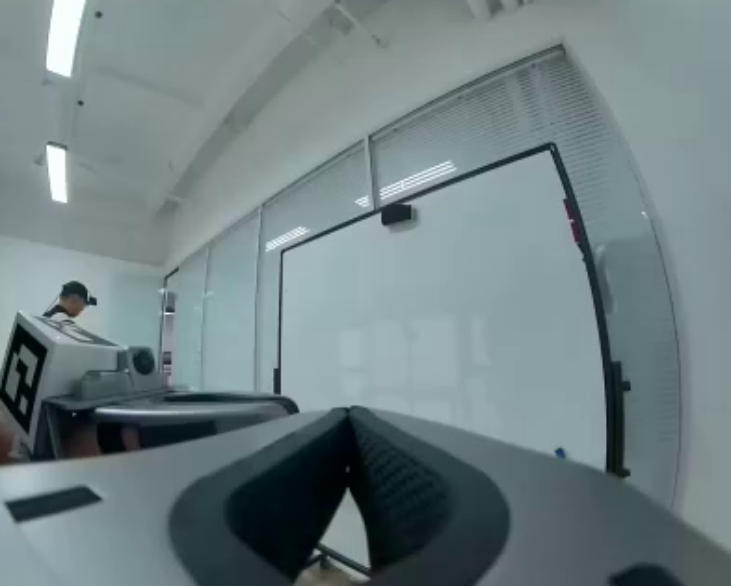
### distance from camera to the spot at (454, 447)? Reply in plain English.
The picture puts the spot at (454, 447) at a depth of 0.08 m.

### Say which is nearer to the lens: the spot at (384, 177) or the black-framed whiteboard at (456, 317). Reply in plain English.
Looking at the spot at (384, 177) and the black-framed whiteboard at (456, 317), what sits nearer the lens is the black-framed whiteboard at (456, 317).

